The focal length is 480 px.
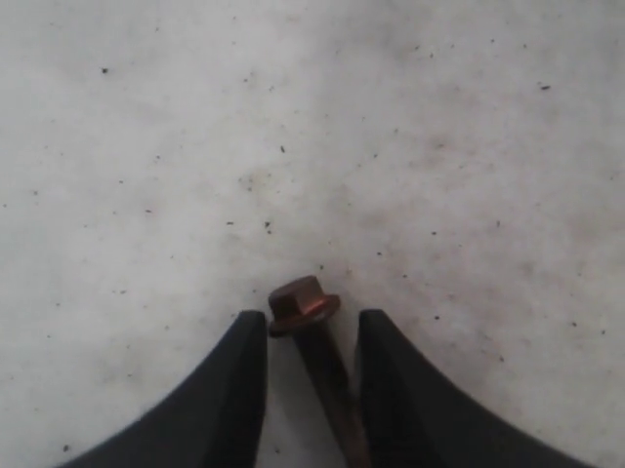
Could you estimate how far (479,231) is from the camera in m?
0.13

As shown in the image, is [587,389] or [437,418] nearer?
[437,418]

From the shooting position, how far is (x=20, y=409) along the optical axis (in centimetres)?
13.3

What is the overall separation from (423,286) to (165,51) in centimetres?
9.7

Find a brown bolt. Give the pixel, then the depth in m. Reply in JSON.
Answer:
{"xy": [305, 301], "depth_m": 0.119}

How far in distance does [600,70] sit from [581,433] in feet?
0.32

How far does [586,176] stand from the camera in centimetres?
13.0

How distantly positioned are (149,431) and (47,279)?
8.4cm

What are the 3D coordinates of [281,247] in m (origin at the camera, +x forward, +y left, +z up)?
(0.132, 0.009, -0.010)

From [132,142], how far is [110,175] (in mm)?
11

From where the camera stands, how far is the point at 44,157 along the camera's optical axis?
0.443 feet

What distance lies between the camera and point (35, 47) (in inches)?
5.36

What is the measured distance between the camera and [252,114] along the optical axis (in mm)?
134

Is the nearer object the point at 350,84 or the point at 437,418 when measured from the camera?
the point at 437,418

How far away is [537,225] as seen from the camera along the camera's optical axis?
13.0cm

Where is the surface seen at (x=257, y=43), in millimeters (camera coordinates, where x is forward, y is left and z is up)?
(134, 15, 47)

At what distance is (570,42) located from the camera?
131 mm
